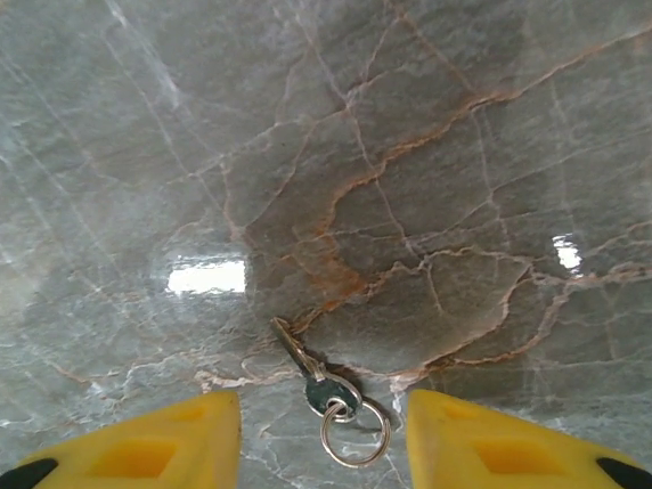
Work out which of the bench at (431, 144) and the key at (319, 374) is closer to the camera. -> The bench, it seems.
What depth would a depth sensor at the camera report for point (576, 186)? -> 7.5 cm from the camera.
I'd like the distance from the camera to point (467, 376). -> I'd estimate 9.5 cm.
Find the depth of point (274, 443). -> That's 11.5 cm.
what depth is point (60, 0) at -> 7.9 cm.
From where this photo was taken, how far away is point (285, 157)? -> I'd say 8.3 cm.
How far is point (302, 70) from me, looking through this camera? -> The depth is 7.6 cm.
